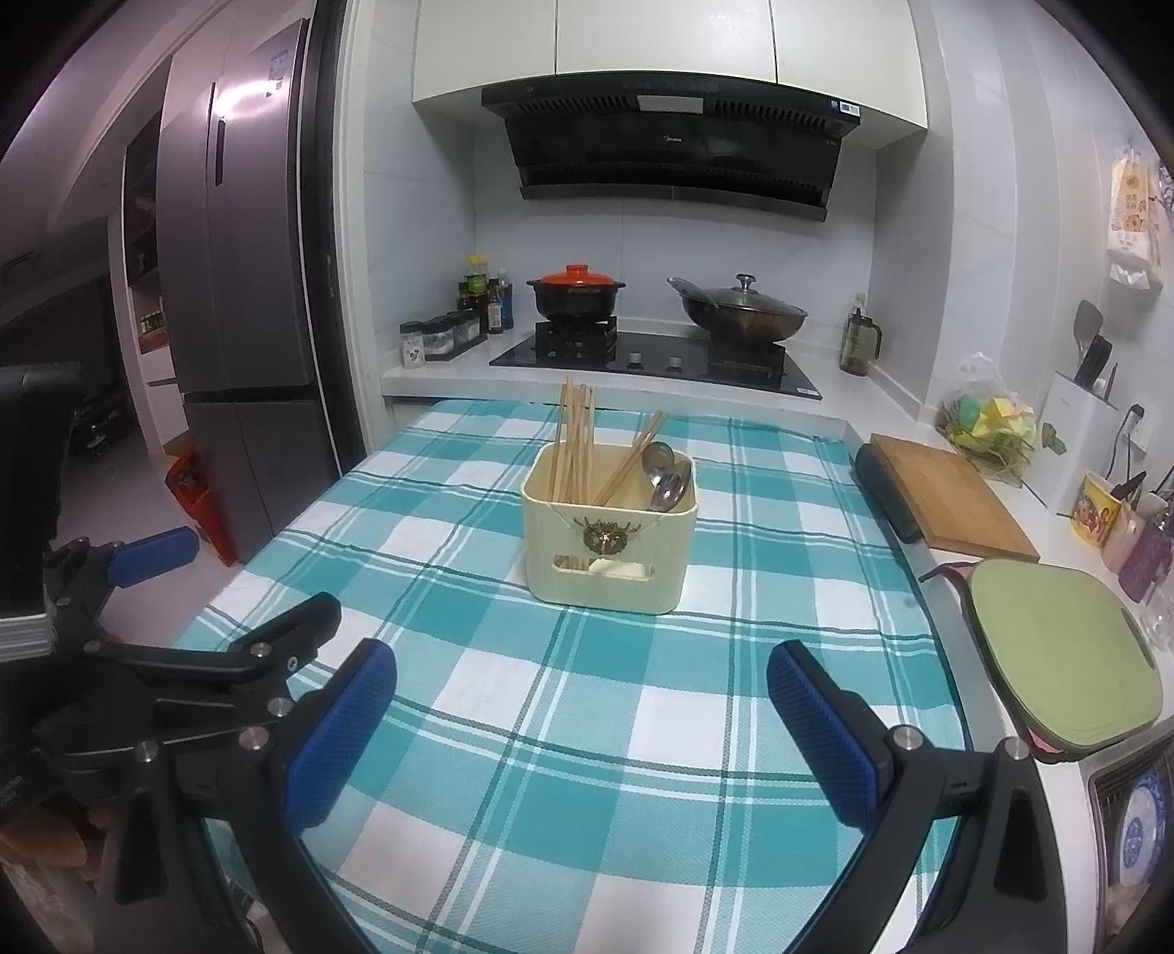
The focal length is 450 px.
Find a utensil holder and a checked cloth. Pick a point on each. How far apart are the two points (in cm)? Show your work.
Utensil holder: at (633, 551), depth ≈ 39.8 cm
Checked cloth: at (564, 780), depth ≈ 29.3 cm
Offset across the image ≈ 17.5 cm
Depth offset = 39.8 − 29.3 = 10.5 cm
Total distance = √(offset across the image² + depth offset²) = √(17.5² + 10.5²) = 20.4 cm
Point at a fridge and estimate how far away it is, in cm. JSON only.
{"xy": [271, 432], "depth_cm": 106.0}
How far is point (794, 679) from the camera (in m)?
0.091
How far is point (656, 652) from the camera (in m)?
0.400
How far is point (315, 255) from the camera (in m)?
0.731
